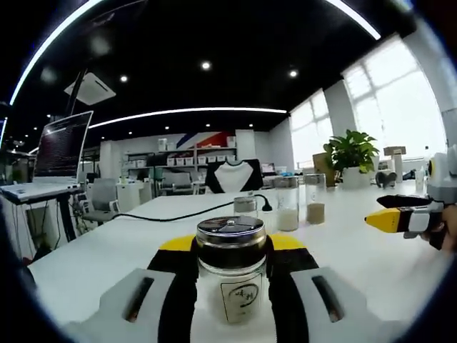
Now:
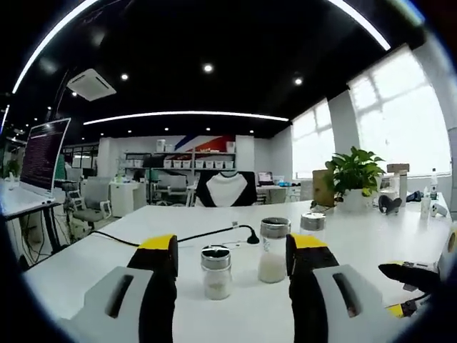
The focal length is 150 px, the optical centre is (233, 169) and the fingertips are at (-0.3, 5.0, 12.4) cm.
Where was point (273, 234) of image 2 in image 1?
[287, 184]
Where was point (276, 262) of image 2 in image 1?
[292, 211]
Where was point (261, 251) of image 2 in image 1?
[277, 210]
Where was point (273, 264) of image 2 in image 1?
[289, 212]
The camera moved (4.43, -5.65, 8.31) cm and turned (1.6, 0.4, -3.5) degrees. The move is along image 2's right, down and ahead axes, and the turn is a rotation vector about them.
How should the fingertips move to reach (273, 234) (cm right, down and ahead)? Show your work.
In image 1: (287, 184)
Lens distortion: too large to triangulate
Depth by eye ≈ 22.1 cm
Right of the camera ≈ 6.4 cm
Down from the camera ≈ 10.3 cm
From the fingertips = (right, down, depth) - fingertips = (6.4, 10.3, 22.1) - (-0.3, 5.0, 12.4) = (6.7, 5.3, 9.7) cm
Is that point where the fingertips would close? no
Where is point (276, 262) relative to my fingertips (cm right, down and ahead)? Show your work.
In image 1: (292, 211)
Lens distortion: too large to triangulate
Depth by eye ≈ 21.7 cm
Right of the camera ≈ 7.5 cm
Down from the camera ≈ 16.1 cm
From the fingertips = (right, down, depth) - fingertips = (7.5, 16.1, 21.7) - (-0.3, 5.0, 12.4) = (7.8, 11.1, 9.3) cm
Is that point where the fingertips would close? no
